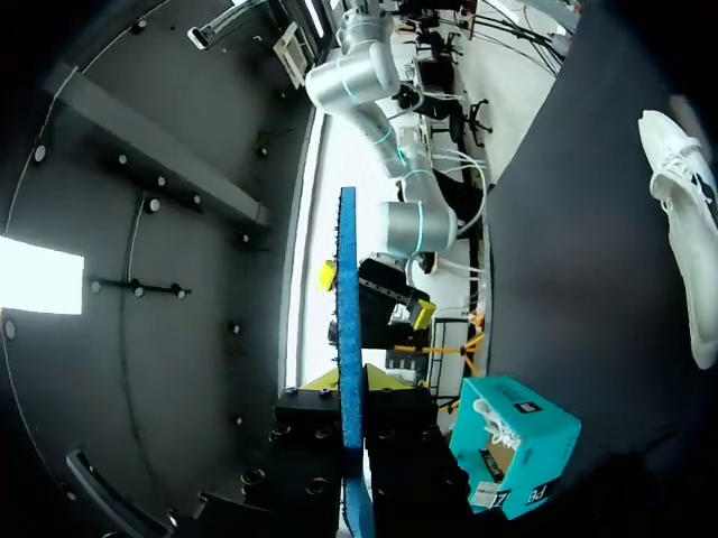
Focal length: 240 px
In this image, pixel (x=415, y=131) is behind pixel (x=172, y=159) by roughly 6.5 ft.
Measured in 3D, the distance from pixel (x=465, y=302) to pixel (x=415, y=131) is 9.3 ft.
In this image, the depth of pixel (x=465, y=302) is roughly 9.9 ft.
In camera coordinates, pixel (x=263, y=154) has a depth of 10.9 ft.
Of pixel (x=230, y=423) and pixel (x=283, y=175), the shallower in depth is pixel (x=230, y=423).
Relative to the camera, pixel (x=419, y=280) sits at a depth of 10.3 ft.
